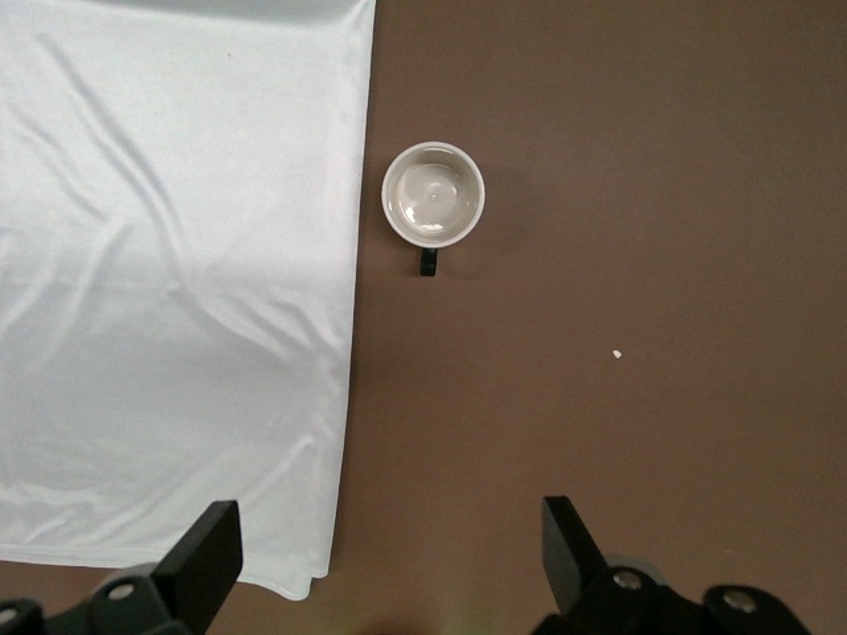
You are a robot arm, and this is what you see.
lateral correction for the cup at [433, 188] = Right.
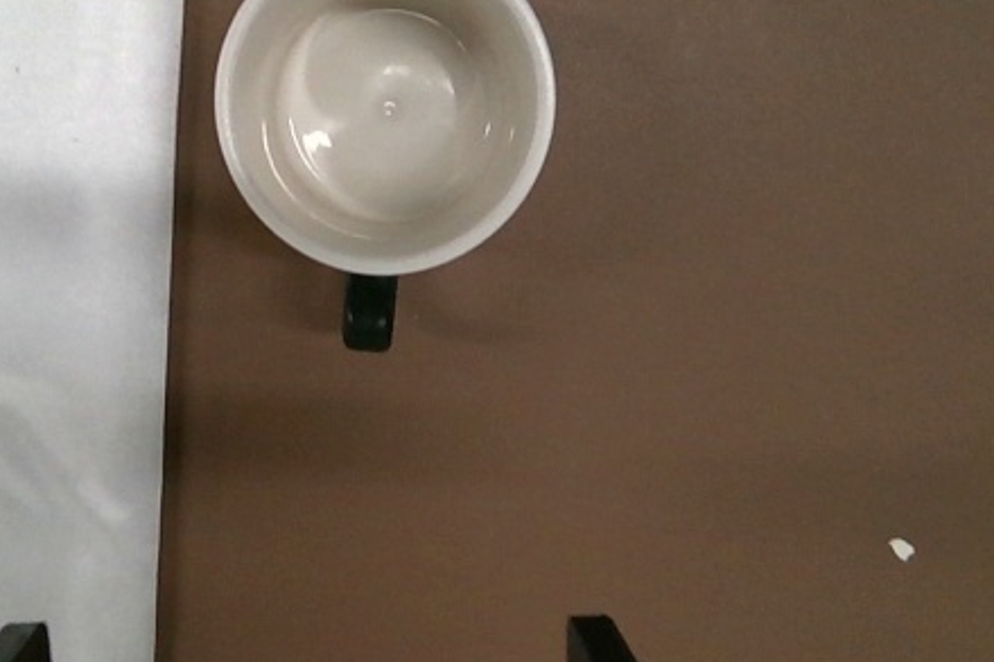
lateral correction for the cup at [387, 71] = Right.
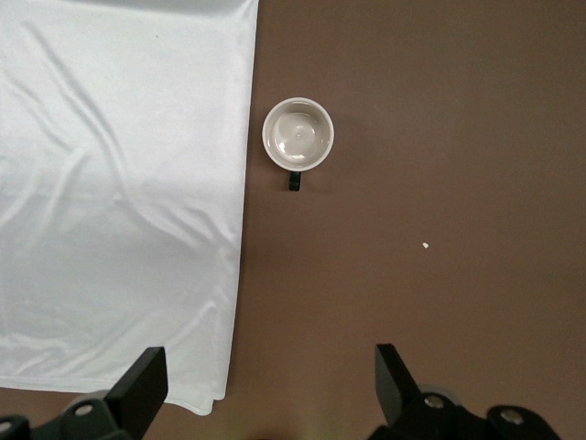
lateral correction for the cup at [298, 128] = Right.
